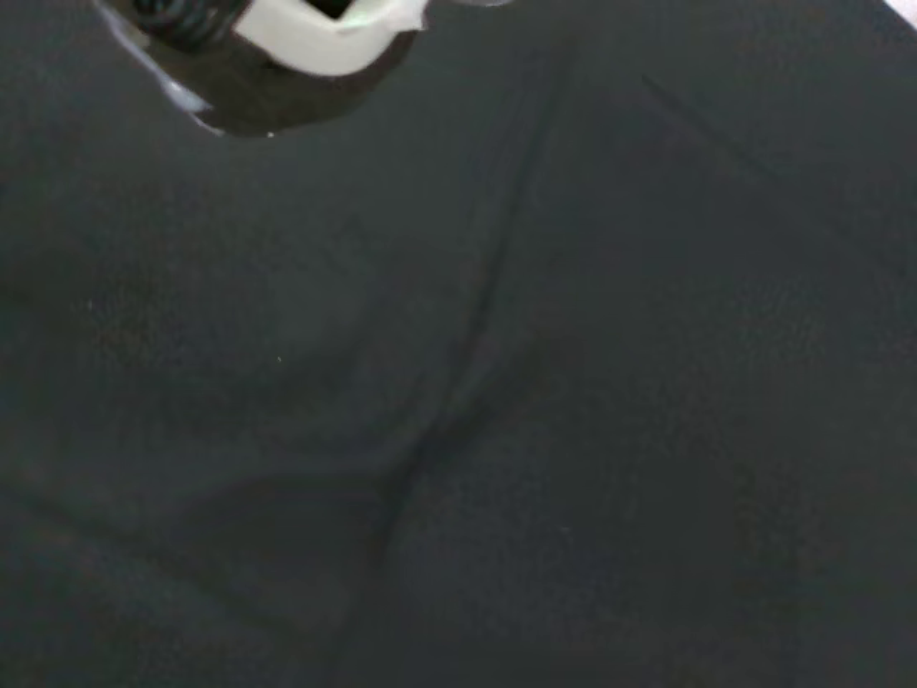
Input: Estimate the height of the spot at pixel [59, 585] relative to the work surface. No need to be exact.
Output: 0 cm
